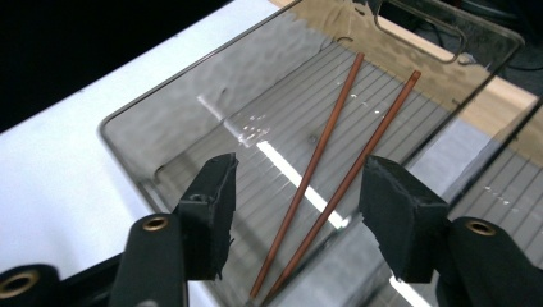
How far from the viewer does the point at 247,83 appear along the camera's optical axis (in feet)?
0.850

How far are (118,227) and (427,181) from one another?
0.255 meters

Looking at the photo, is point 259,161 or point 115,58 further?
point 115,58

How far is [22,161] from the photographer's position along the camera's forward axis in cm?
26.7

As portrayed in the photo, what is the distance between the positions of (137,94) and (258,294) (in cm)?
23.6

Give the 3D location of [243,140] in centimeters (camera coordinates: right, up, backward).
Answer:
(-2.5, 1.2, -25.7)

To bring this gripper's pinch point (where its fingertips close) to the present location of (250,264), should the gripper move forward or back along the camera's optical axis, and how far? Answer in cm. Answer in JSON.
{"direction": "forward", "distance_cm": 9.3}

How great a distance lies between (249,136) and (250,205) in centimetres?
6.6

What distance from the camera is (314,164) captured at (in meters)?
0.235

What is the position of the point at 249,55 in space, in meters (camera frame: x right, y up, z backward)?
(-0.019, 0.084, -0.238)

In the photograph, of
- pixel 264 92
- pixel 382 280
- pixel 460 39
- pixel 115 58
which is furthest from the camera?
pixel 115 58

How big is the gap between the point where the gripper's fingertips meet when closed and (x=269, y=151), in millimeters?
137

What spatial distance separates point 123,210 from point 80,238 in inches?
1.52

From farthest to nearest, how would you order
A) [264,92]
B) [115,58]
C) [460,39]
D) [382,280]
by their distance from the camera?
[115,58], [264,92], [460,39], [382,280]

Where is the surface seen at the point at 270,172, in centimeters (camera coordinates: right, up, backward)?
(0.0, -1.6, -23.9)

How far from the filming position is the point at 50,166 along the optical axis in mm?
261

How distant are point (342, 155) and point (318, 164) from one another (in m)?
0.023

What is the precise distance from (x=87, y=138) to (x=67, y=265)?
0.120 metres

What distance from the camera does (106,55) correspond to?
1.125 feet

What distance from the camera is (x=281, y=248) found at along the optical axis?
0.684 ft

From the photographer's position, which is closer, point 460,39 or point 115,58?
point 460,39

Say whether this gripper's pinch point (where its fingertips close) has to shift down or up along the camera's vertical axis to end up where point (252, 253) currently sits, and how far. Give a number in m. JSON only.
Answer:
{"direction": "down", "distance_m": 0.069}

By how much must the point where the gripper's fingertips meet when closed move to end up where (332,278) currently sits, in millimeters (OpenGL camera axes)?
(34, -82, -84)

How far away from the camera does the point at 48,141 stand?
27.6 centimetres

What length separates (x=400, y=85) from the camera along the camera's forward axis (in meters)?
0.273

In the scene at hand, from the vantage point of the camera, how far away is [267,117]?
0.267 m

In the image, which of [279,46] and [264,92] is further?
[264,92]
